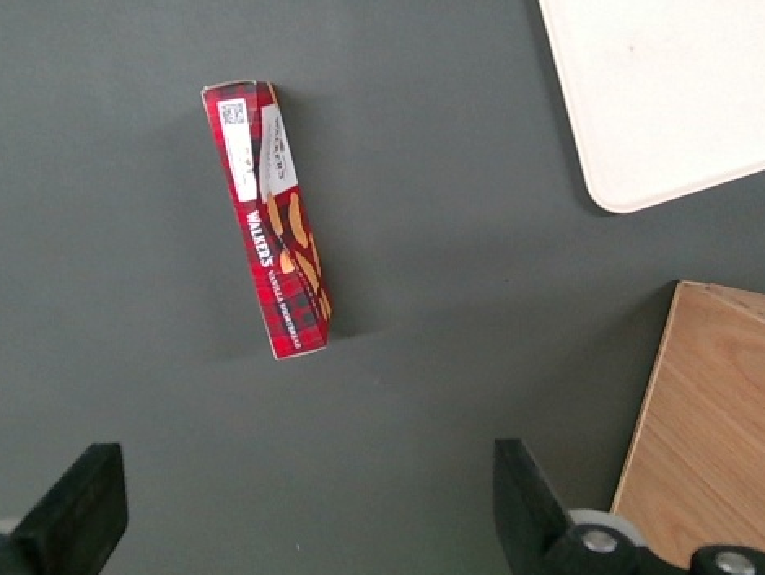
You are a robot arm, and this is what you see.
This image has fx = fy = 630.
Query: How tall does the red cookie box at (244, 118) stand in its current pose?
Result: approximately 4.3 inches
